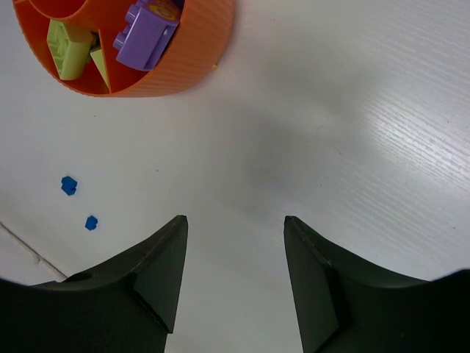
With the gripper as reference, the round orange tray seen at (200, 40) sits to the left.
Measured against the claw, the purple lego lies left.
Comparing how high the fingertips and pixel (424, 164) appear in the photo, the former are lower.
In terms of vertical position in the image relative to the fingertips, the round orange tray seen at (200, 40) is further up.
